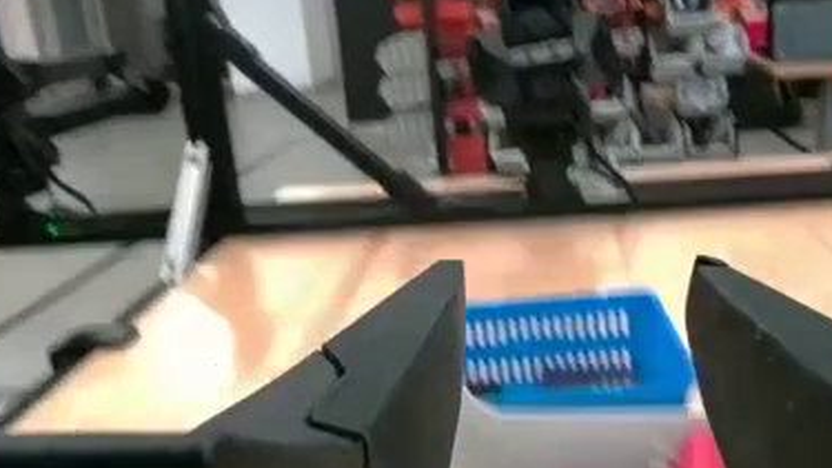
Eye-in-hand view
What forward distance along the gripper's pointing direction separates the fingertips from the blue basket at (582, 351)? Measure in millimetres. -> Roughly 276 millimetres.
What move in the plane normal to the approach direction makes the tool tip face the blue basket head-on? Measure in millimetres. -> Slide 37 millimetres to the right and 205 millimetres down.
